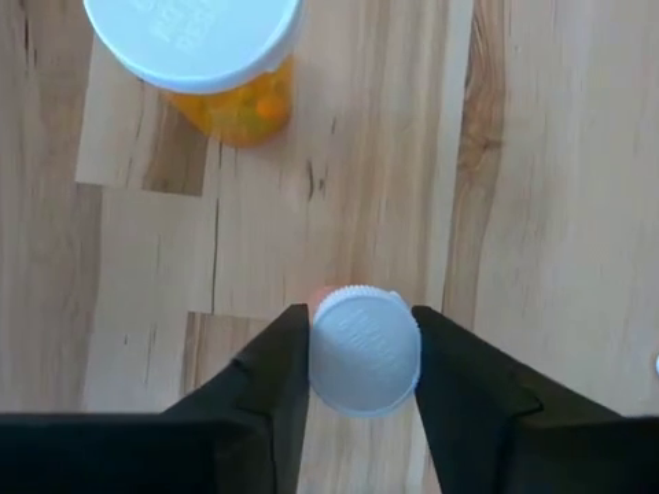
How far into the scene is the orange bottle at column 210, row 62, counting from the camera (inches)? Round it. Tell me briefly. The camera is 4 inches from the orange bottle at column 210, row 62.
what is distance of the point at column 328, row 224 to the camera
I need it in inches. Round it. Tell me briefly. Around 6 inches.
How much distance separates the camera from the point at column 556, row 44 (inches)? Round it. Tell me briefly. Estimated at 6 inches.
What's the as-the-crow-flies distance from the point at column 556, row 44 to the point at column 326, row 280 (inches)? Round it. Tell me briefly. They're about 5 inches apart.
